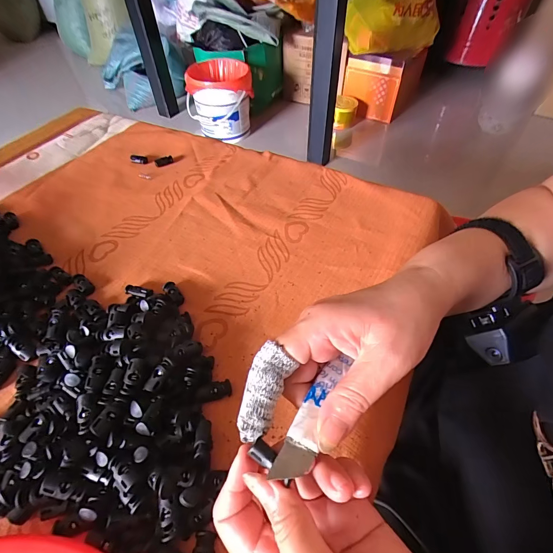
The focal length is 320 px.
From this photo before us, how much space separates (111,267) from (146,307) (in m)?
0.092

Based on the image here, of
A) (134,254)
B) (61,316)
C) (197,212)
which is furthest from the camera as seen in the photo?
(197,212)

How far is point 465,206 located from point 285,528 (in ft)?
5.645

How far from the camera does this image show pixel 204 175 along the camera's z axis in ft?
1.531

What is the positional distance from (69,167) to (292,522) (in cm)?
54.4

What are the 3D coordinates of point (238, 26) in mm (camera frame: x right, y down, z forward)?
(-157, -1034, 1335)

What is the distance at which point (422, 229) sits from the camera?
384 mm

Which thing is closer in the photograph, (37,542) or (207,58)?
(37,542)

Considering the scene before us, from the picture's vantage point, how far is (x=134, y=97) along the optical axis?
62.39 inches

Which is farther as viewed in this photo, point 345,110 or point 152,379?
point 345,110

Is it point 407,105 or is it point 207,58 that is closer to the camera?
point 207,58

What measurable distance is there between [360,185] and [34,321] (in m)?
0.406

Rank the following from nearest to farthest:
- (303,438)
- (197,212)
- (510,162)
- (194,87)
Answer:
1. (303,438)
2. (197,212)
3. (194,87)
4. (510,162)

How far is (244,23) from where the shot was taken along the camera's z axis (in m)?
1.337

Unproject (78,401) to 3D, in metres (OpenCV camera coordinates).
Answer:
(-0.145, 0.091, 0.236)

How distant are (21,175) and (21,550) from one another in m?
0.487

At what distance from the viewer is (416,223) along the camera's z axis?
1.284 feet

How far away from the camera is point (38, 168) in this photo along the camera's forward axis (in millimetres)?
491

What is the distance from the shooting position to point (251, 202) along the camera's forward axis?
0.424m

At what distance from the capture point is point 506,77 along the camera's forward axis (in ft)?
5.573

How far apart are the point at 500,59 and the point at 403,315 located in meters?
2.129

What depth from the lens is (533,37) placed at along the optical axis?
1652 millimetres

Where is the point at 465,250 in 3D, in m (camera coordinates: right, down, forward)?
(0.129, -0.018, 0.220)
